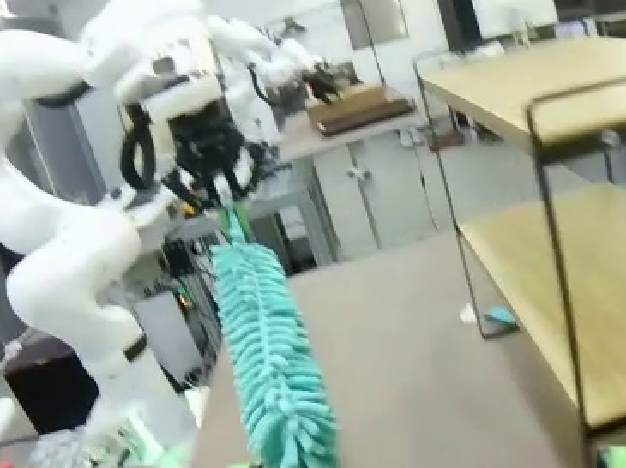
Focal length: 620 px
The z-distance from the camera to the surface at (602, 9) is 590.5 centimetres.
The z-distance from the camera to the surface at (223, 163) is 70.1 centimetres.
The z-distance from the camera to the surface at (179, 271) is 249.4 centimetres.
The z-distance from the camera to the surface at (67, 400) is 234.5 centimetres.
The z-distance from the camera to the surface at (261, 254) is 58.5 centimetres.
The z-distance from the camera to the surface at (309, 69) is 234.1 centimetres.
